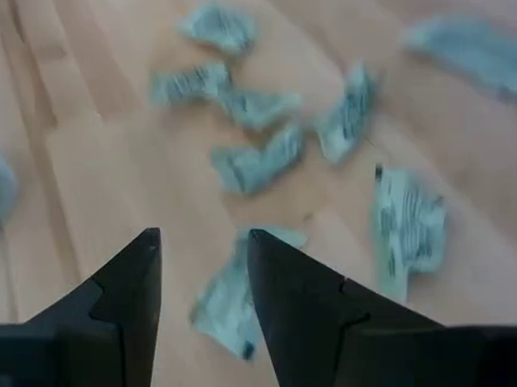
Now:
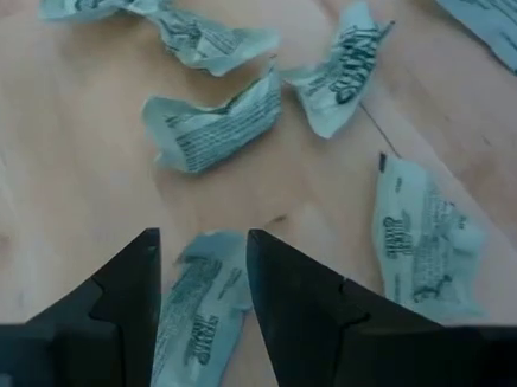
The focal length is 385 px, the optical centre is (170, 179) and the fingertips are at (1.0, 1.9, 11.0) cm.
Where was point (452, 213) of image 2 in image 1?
[422, 203]
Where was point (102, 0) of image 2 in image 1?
[185, 92]
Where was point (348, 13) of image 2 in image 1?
[351, 72]
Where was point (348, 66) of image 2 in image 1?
[349, 110]
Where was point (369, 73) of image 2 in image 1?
[364, 113]
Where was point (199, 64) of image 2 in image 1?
[246, 123]
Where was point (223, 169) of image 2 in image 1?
[266, 189]
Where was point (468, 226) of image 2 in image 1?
[435, 210]
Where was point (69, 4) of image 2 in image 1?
[165, 97]
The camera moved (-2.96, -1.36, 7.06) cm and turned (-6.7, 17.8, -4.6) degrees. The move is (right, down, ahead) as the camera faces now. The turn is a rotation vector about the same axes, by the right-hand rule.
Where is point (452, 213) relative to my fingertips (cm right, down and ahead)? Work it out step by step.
Same point in image 1: (422, 203)
Lens distortion: small
Without the rotation = (422, 203) rotated by (6.7, -17.8, 4.6) degrees = (275, 170)
Disparity in x = 275 - 452 = -177 px
Pixels from centre = 275 - 170 = 105 px
Depth = (focal length * move right - pixels from centre * move ahead) / disparity = (385 * (-2.96) - 105 * 7.06) / (-177) = (-1139.6 - 741.3) / (-177) = -1880.9 / (-177) = 10.6 cm
Right of the camera ≈ 7.9 cm
Down from the camera ≈ 1.0 cm
From the fingertips = (right, down, depth) - fingertips = (7.9, 1.0, 10.6) - (1.0, 1.9, 11.0) = (6.9, -0.9, -0.4) cm
If I closed now, would that point be between the fingertips? no
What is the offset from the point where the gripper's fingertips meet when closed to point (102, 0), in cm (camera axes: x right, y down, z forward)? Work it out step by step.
Same point in image 1: (185, 92)
Lens distortion: small
Without the rotation = (185, 92) rotated by (6.7, -17.8, 4.6) degrees = (71, 35)
Disparity in y = 35 - 0 = 35 px
Pixels from centre = 35 - 179 = -144 px
Depth = (focal length * move down - pixels from centre * move ahead) / disparity = (385 * (-1.36) - (-144) * 7.06) / 35 = (-523.6 - (-1016.64)) / 35 = 493.04 / 35 = 14.1 cm
Right of the camera = (x - centre x) * depth / focal length = (102 - 170) * 14.1 / 385 = -2.5 cm
Down from the camera = (y - centre y) * depth / focal length = (0 - 179) * 14.1 / 385 = -6.6 cm
From the fingertips = (right, down, depth) - fingertips = (-2.5, -6.6, 14.1) - (1.0, 1.9, 11.0) = (-3.5, -8.5, 3.1) cm
If I closed now, would that point be between the fingertips? no
